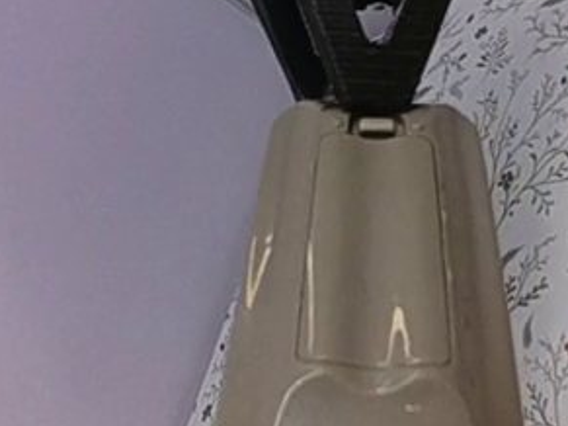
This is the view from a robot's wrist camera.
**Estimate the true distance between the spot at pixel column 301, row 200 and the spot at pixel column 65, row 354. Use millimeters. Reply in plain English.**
It comes to 611 millimeters.

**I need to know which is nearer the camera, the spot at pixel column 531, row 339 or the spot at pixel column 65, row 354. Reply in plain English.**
That would be the spot at pixel column 531, row 339.

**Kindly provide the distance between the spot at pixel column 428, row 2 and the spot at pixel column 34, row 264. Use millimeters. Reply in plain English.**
They're about 612 millimeters apart.

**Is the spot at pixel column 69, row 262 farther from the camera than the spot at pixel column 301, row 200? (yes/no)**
Yes

